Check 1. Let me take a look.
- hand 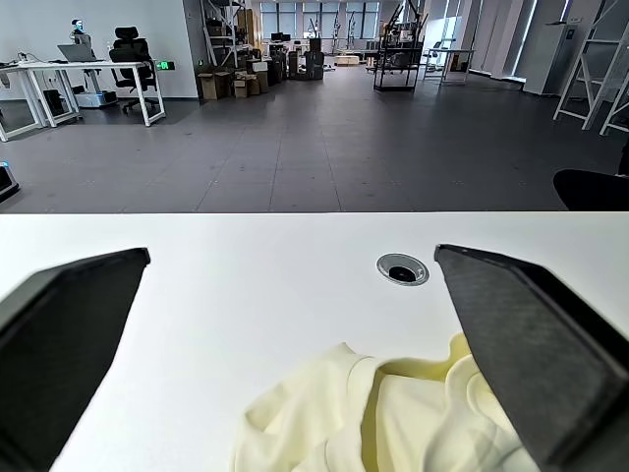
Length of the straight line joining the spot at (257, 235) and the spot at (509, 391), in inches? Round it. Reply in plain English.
The real-world distance between the spot at (257, 235) and the spot at (509, 391) is approximately 16 inches.
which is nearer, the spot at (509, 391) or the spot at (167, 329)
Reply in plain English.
The spot at (509, 391) and the spot at (167, 329) differ in depth, and the closer of them is the spot at (509, 391).
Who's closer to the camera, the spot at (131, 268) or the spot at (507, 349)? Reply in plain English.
Comparing the spot at (131, 268) and the spot at (507, 349), the smaller distance from the camera belongs to the spot at (507, 349).
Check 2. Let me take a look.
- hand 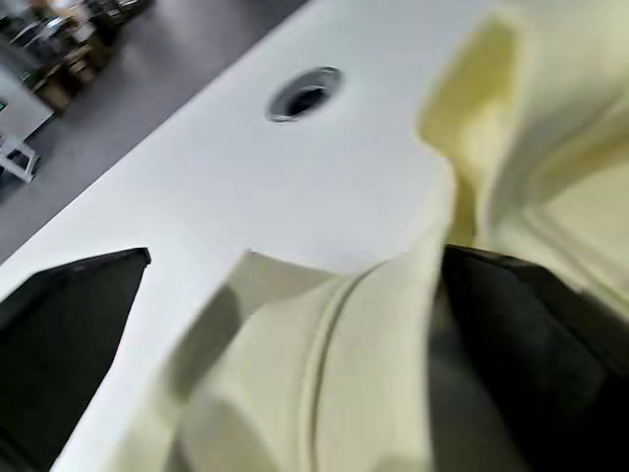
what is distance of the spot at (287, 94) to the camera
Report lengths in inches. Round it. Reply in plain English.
The spot at (287, 94) is at a depth of 10 inches.
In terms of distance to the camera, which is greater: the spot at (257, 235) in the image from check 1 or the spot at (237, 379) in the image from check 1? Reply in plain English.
In terms of distance to the camera, between the spot at (257, 235) in the image from check 1 and the spot at (237, 379) in the image from check 1 the larger belongs to the spot at (257, 235) in the image from check 1.
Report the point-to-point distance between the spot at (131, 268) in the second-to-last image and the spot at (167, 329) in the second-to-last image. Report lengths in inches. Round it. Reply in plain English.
From the spot at (131, 268) in the second-to-last image to the spot at (167, 329) in the second-to-last image it is 10 inches.
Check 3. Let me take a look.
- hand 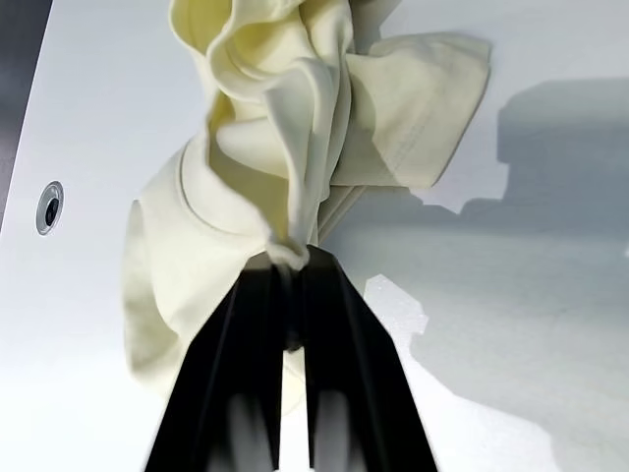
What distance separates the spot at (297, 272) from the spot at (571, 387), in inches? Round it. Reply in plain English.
As the crow flies, the spot at (297, 272) to the spot at (571, 387) is 4 inches.
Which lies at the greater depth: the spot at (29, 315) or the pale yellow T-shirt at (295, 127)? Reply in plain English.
Comparing how far the spot at (29, 315) and the pale yellow T-shirt at (295, 127) are from the camera, the farther is the spot at (29, 315).
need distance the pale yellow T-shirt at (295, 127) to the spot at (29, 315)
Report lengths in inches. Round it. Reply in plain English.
The Euclidean distance from the pale yellow T-shirt at (295, 127) to the spot at (29, 315) measures 16 inches.
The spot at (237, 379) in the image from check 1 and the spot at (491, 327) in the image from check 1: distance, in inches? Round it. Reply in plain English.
The direct distance between the spot at (237, 379) in the image from check 1 and the spot at (491, 327) in the image from check 1 works out to 9 inches.
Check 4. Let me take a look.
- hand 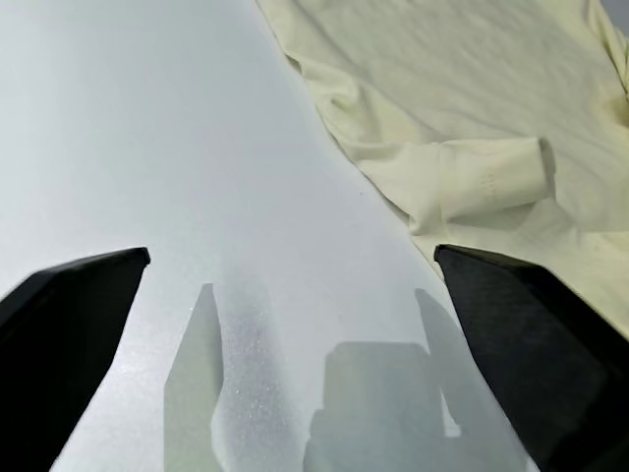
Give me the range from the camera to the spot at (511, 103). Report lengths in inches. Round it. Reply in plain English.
The camera is separated from the spot at (511, 103) by 9 inches.
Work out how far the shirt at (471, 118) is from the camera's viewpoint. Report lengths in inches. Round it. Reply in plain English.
The shirt at (471, 118) sits 8 inches from the camera.
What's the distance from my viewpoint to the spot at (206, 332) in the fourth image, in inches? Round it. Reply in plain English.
Measured from the camera, the spot at (206, 332) in the fourth image is 5 inches away.
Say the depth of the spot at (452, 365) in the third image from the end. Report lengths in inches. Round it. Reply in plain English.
Measured from the camera, the spot at (452, 365) in the third image from the end is 3 inches away.
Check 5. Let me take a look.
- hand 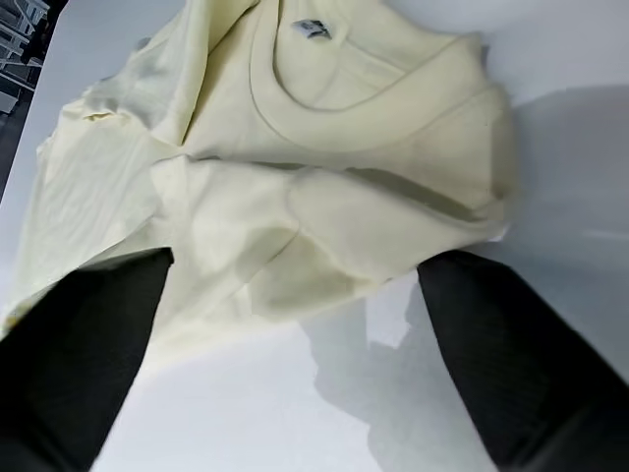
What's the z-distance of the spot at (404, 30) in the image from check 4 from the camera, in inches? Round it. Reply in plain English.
Relative to the camera, the spot at (404, 30) in the image from check 4 sits at a depth of 10 inches.
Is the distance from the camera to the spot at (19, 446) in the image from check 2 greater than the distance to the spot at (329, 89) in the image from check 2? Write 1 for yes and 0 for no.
0
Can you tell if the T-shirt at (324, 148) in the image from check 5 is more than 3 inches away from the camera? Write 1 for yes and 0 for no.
1
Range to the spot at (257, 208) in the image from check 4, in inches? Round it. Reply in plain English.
The estimated depth of the spot at (257, 208) in the image from check 4 from the camera is 6 inches.
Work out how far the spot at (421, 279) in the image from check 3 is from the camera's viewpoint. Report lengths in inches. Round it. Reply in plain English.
The camera sees the spot at (421, 279) in the image from check 3 at a depth of 5 inches.
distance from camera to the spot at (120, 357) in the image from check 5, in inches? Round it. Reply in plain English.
Looking through the camera, the spot at (120, 357) in the image from check 5 is about 3 inches away.
